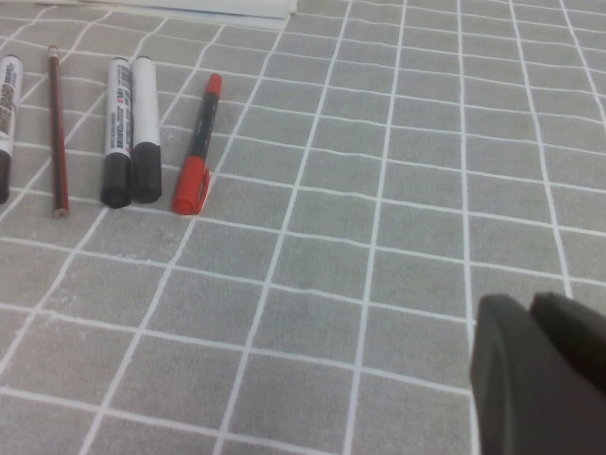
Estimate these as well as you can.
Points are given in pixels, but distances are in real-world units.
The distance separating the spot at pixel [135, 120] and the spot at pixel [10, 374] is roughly 17 cm.
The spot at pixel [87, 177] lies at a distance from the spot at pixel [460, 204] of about 21 cm.
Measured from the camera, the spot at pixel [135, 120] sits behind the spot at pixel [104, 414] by 13 cm.
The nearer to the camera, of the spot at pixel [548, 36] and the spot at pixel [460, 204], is the spot at pixel [460, 204].
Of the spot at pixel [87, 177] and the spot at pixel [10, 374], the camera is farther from the spot at pixel [87, 177].
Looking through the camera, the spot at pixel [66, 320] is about 27 cm away.
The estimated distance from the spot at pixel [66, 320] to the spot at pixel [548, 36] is 45 cm.
